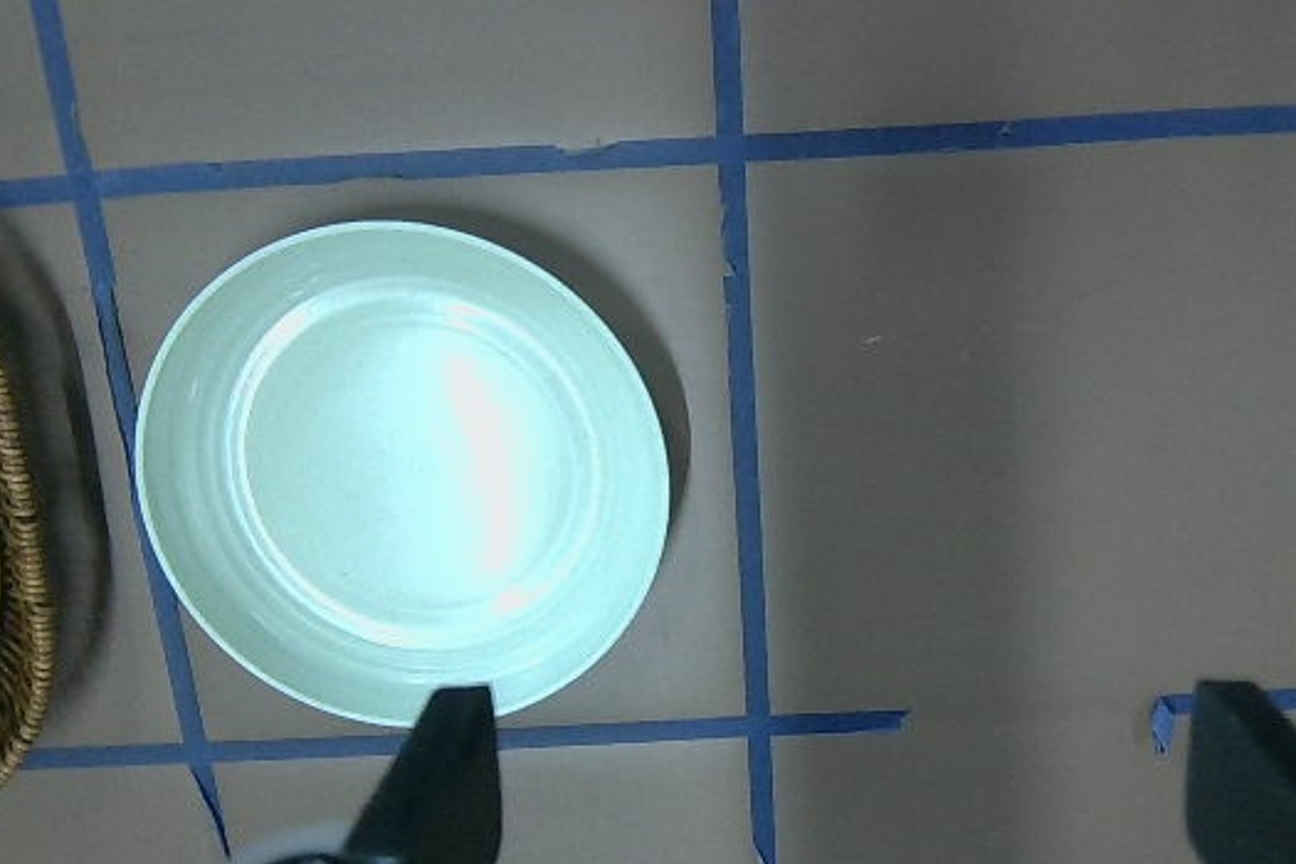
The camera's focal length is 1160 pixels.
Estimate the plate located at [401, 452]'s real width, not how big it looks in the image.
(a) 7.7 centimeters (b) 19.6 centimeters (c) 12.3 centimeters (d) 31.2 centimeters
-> (b)
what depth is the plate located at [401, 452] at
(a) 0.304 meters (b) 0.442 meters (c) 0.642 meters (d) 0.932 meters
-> (b)
